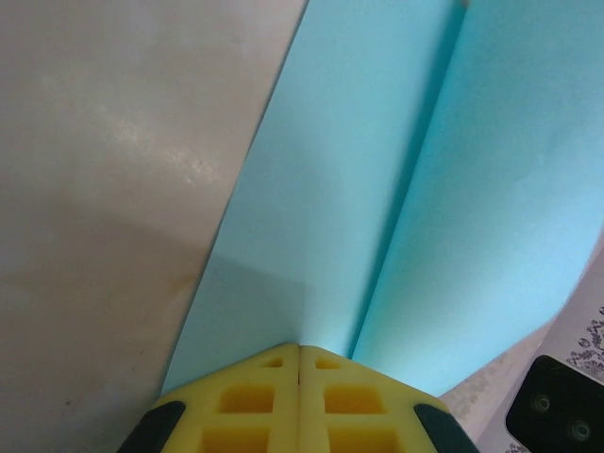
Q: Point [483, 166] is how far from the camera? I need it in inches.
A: 3.3 in from the camera.
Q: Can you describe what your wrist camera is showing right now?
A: A light blue sheet that looks like folded paper lies on a pale, slightly shiny surface, with one part raised over the other. My yellow gripper fingers are at the bottom edge, close to the sheet. At the lower right there is a black object with rounded corners, next to a pale area with a dark floral-looking pattern.
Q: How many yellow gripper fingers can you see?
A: I can see two yellow gripper fingers.
